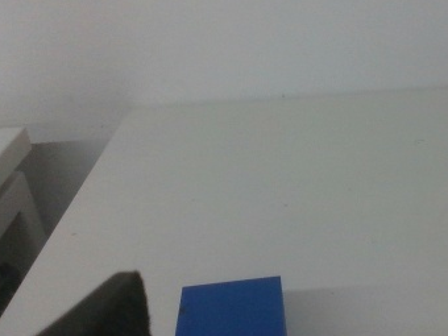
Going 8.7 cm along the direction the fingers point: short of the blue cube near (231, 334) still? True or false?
True.
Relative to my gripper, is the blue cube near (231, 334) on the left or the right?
left
